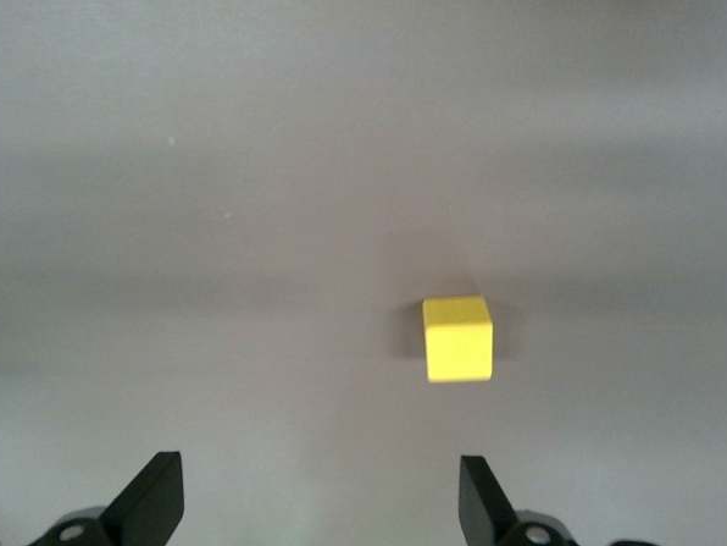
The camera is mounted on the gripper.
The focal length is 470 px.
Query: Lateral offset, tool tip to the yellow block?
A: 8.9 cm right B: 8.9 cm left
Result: A
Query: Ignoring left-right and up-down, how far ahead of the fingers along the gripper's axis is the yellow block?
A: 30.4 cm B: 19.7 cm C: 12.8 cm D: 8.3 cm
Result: B
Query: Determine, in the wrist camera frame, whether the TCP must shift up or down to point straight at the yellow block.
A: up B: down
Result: A
